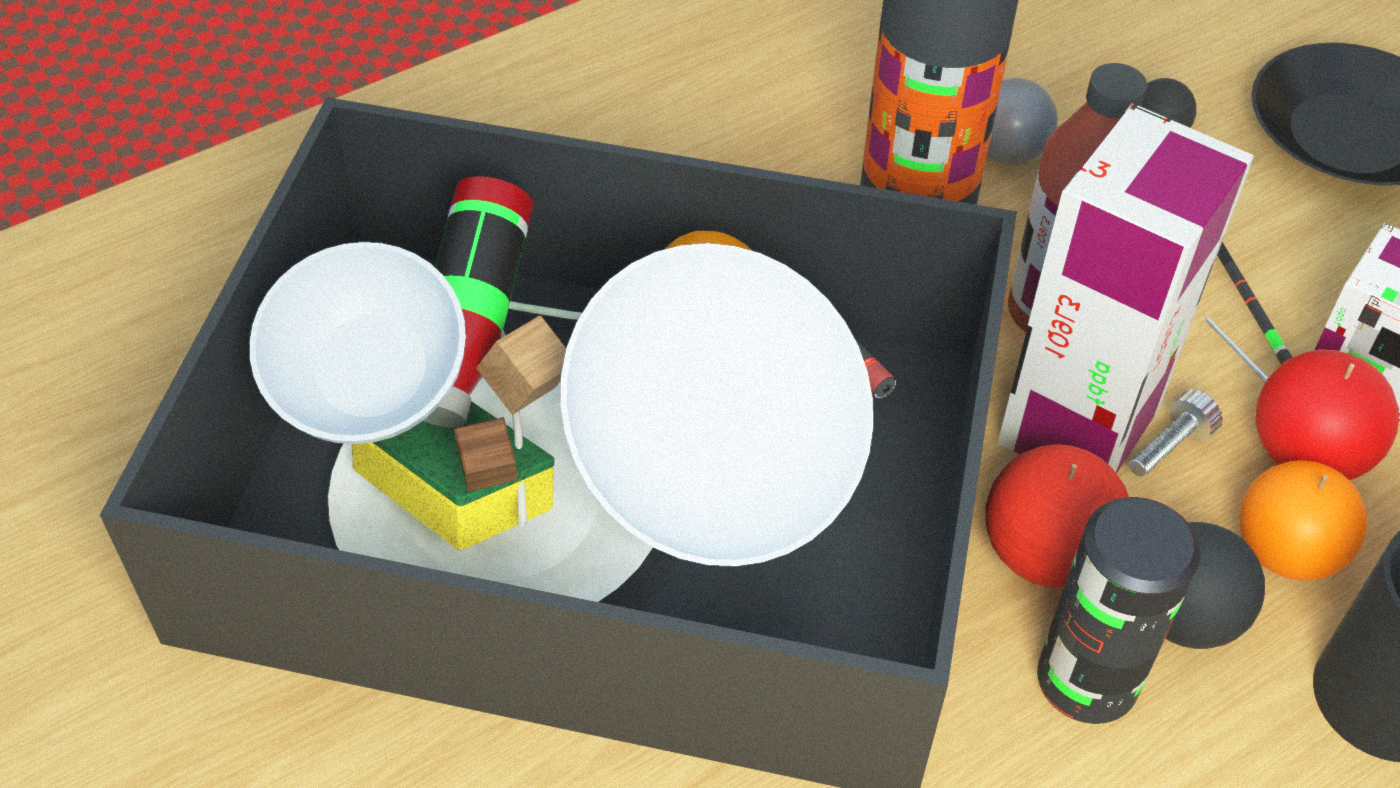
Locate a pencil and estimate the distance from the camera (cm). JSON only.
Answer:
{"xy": [1253, 305], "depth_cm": 102.5}

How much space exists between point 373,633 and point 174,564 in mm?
101

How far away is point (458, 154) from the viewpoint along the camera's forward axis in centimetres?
96.6

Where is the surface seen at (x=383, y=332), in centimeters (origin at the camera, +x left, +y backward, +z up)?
(16.8, -88.3, 3.3)

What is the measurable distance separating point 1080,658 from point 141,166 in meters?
1.571

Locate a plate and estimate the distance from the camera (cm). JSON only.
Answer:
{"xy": [1334, 109], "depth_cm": 114.2}

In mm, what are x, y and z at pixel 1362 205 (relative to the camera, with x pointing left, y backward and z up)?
(-434, -1090, 123)

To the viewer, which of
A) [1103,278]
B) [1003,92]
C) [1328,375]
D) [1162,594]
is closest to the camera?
[1162,594]

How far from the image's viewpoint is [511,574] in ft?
2.939

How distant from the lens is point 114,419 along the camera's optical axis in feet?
3.169

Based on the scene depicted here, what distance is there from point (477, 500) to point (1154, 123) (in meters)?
0.391

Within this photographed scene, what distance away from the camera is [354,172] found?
0.998 metres

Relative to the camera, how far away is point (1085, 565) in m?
0.768

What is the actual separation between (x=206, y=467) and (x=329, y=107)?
22.5 cm

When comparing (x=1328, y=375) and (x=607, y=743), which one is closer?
(x=607, y=743)

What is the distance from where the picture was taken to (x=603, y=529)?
2.988 ft

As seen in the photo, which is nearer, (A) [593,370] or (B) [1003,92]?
(A) [593,370]

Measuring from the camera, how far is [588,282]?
1028 millimetres

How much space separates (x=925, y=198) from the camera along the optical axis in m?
0.919
